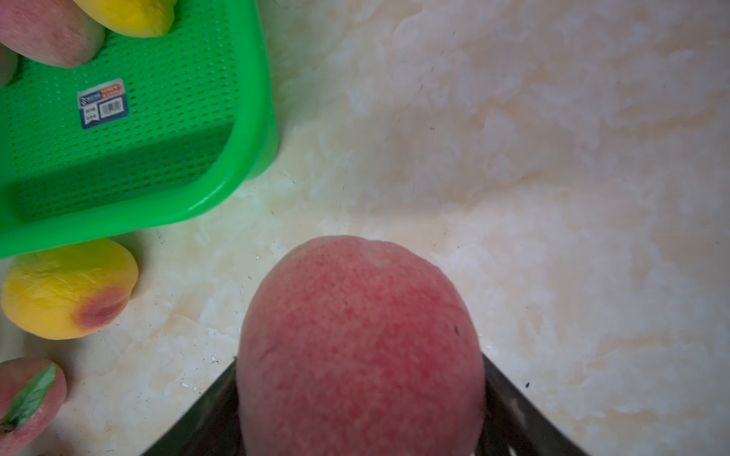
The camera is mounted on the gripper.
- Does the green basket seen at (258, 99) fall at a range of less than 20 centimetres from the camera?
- yes
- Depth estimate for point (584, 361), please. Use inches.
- 7.6 inches
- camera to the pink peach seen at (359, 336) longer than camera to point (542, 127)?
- no
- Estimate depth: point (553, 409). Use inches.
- 7.7 inches
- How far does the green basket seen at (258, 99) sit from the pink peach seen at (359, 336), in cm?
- 12.3 centimetres
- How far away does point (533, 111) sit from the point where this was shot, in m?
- 0.195 metres
